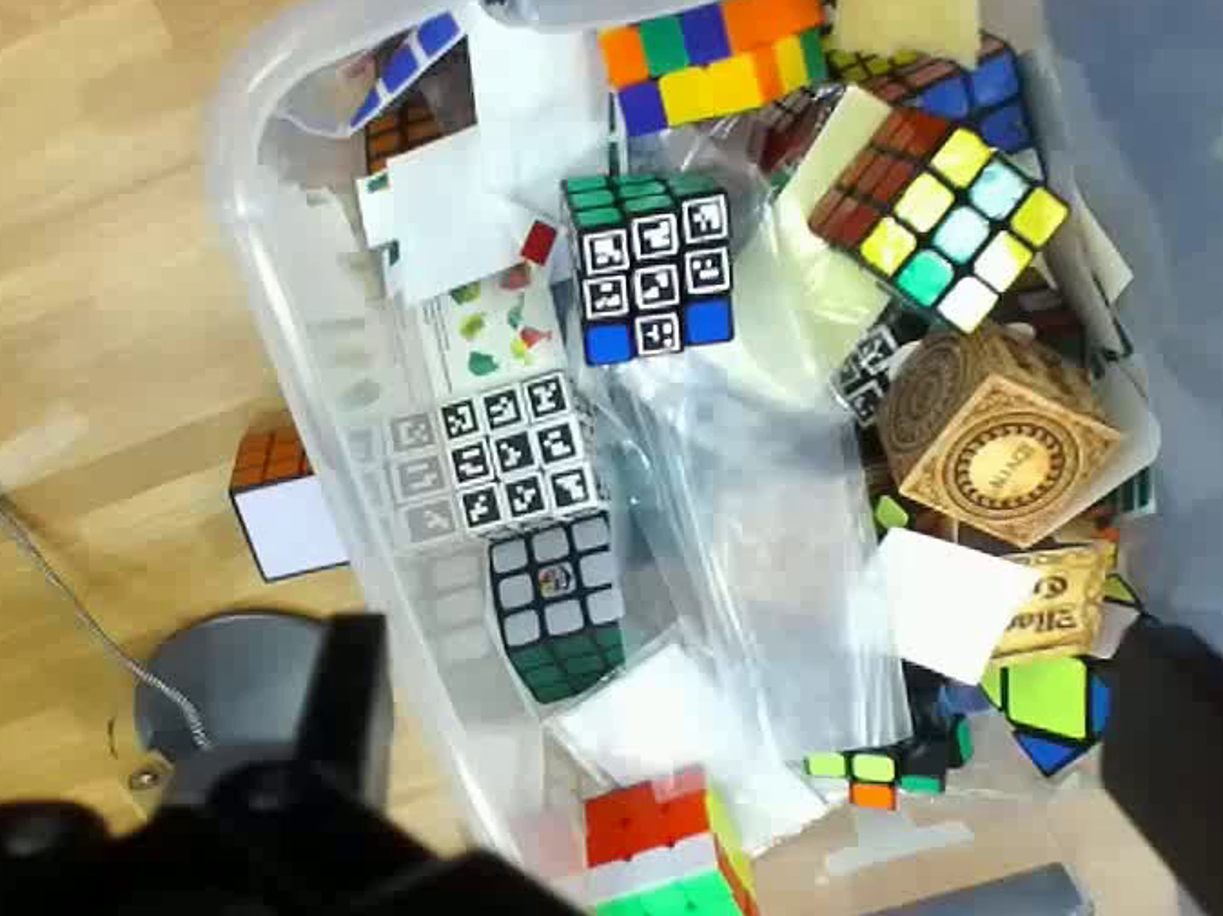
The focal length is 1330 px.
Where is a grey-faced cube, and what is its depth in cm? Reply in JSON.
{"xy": [554, 581], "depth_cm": 53.4}
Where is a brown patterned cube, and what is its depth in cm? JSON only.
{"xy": [1009, 445], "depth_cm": 48.6}
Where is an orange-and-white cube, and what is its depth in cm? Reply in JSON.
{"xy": [283, 508], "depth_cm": 65.6}
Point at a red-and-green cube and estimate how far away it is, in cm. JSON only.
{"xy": [674, 871], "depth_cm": 52.8}
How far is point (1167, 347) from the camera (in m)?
0.487
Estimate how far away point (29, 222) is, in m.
0.630
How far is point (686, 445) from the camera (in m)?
0.529
